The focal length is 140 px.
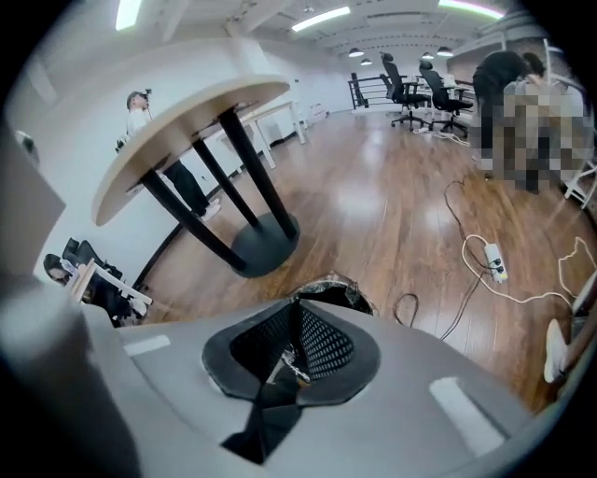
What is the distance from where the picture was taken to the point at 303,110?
9.479ft

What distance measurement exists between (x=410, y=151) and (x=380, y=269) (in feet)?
4.26

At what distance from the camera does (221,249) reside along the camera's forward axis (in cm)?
64.9

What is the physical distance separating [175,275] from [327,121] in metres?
4.12

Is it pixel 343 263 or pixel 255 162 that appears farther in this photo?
pixel 343 263

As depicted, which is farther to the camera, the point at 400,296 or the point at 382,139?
the point at 382,139

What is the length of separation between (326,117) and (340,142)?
2.99m

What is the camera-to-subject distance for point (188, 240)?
1.30 metres

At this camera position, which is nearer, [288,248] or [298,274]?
[298,274]

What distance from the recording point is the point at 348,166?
1.16 m

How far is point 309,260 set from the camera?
695mm

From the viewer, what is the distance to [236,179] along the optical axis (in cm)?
198.0

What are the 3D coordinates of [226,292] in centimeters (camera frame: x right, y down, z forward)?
(-42.3, 33.7, 72.5)

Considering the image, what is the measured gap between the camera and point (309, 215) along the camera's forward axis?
2.996 ft

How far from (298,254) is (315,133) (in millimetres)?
2552

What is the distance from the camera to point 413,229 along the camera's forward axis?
60.0cm

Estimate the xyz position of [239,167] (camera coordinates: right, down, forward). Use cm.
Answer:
(-100.4, -111.1, 211.2)
